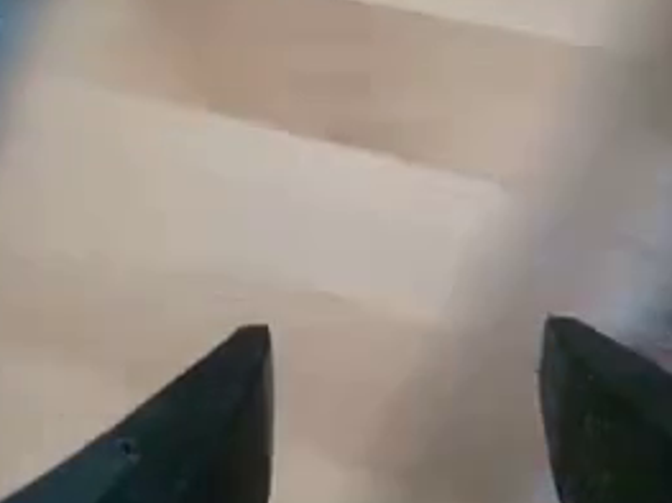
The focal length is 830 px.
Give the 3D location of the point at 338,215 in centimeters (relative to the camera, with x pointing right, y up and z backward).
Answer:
(0.1, 1.1, -25.8)

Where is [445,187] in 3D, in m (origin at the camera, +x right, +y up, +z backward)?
(0.033, 0.020, -0.252)

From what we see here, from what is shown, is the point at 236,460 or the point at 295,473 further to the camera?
the point at 295,473

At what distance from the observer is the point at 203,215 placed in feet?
0.878

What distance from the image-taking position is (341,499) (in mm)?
248

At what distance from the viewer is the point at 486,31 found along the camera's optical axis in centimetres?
25.5

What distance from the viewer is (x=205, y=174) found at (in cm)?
27.0

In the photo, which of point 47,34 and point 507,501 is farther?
point 47,34

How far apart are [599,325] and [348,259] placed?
76 mm

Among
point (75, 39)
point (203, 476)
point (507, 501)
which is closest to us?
point (203, 476)

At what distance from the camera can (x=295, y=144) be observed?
26.4 cm

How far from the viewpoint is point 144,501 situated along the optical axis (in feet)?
0.200

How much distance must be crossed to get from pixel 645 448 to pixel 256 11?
8.86 inches

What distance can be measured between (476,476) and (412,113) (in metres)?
0.110

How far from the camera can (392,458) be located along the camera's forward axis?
0.806 ft

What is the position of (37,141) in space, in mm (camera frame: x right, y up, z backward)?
(-104, 38, -284)

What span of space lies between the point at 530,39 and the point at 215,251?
0.389 feet

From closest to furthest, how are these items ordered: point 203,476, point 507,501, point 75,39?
point 203,476 < point 507,501 < point 75,39

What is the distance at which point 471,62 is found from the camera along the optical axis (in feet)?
0.838

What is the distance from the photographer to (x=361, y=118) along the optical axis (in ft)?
0.855

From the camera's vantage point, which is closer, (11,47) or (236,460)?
(236,460)

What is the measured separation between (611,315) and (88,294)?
164 millimetres
